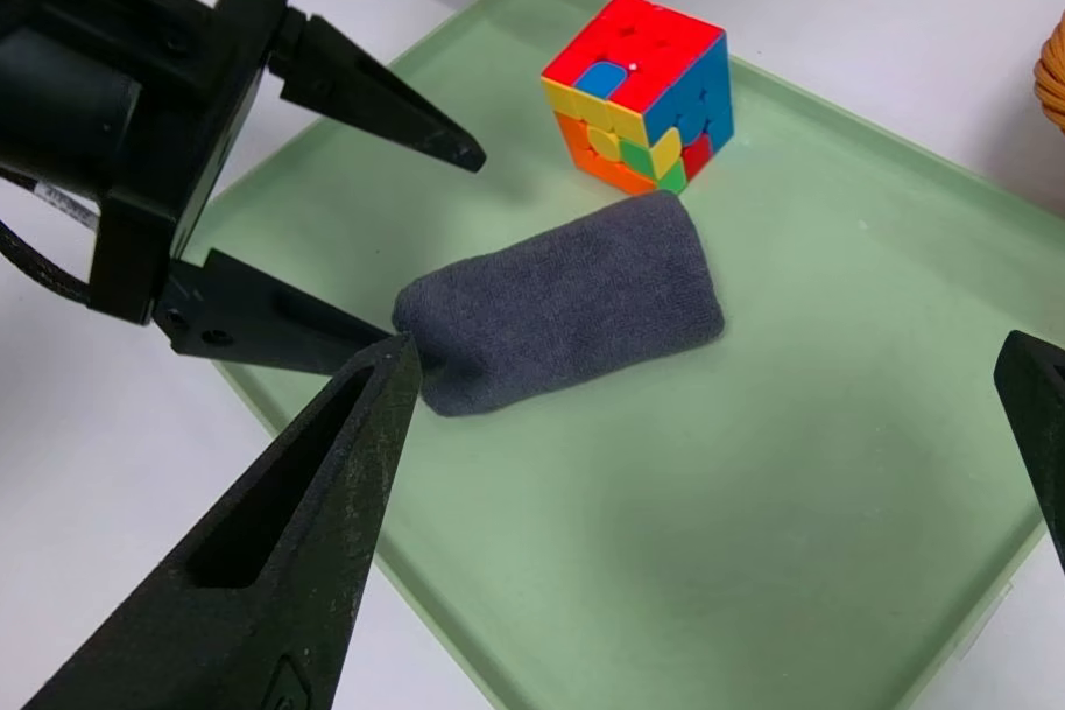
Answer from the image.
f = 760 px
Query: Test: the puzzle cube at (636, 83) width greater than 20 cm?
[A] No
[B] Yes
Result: [A] No
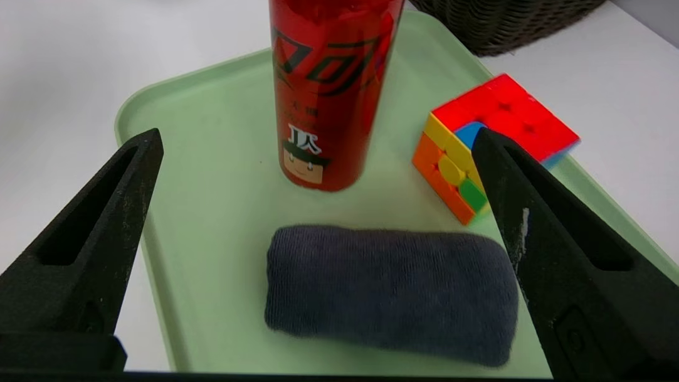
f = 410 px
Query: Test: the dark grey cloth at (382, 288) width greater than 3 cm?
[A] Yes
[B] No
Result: [A] Yes
